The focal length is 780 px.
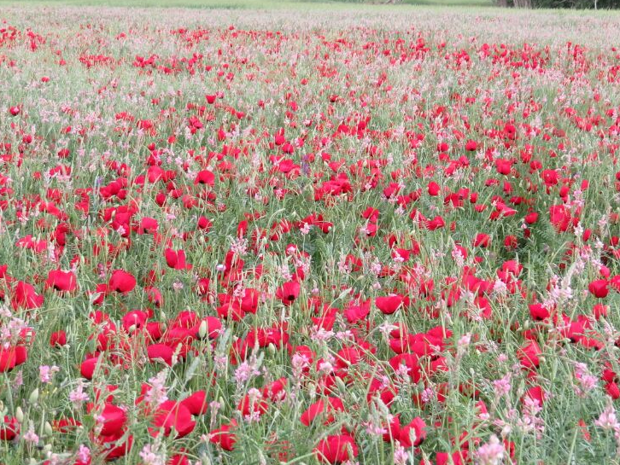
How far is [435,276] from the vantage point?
10.6 feet

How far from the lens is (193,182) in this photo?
188 inches

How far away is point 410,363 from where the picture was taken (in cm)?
230

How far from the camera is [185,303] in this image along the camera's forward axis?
3.19 meters

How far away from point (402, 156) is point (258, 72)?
4646 mm

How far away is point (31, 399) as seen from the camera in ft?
6.46

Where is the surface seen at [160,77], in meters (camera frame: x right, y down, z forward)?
(-1.73, -1.80, 9.35)

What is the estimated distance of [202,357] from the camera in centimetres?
241

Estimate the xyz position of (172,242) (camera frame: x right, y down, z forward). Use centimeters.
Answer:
(-65, 5, 380)

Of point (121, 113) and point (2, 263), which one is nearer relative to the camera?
point (2, 263)

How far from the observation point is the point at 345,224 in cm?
401

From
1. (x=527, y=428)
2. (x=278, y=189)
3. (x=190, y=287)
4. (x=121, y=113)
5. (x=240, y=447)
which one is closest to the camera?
(x=527, y=428)

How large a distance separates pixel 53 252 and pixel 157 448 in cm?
196

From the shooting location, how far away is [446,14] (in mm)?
27536

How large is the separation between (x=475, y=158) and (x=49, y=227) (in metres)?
2.95

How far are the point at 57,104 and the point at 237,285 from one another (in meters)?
4.47

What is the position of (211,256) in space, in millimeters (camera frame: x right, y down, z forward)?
(-479, 120, 3863)

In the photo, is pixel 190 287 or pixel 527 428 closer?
pixel 527 428

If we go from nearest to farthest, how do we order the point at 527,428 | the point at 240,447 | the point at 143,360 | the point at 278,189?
the point at 527,428
the point at 240,447
the point at 143,360
the point at 278,189

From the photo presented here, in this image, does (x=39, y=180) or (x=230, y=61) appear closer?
(x=39, y=180)

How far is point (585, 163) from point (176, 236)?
2842 mm

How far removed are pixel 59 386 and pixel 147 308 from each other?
0.83m

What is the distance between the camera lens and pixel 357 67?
10.0m
